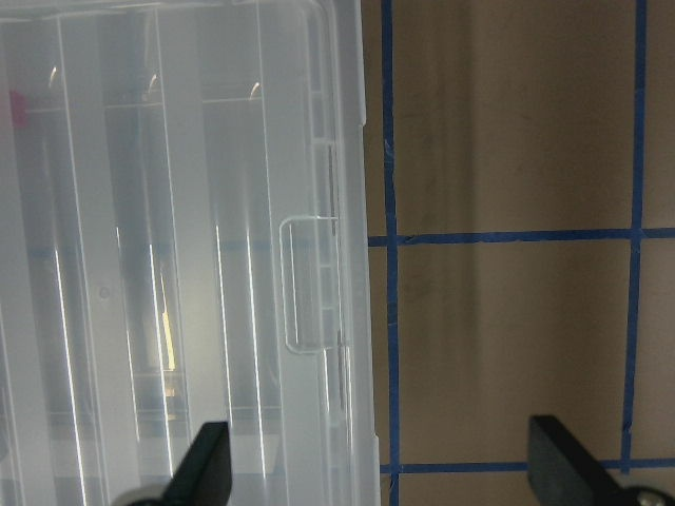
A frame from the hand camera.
What's the distance to the spot at (x=400, y=358) from the camera position? 49.2cm
What distance is the spot at (x=611, y=377) from the camera at? 48.8cm
what is distance of the spot at (x=659, y=438) to the camera 49.4cm
What's the range from the camera to the spot at (x=347, y=64)? 29.1cm
Please verify whether the lens is less than 20cm from the spot at (x=539, y=191). Yes or no? no
Please give distance of the spot at (x=611, y=377) from the spot at (x=539, y=191). 20.1cm
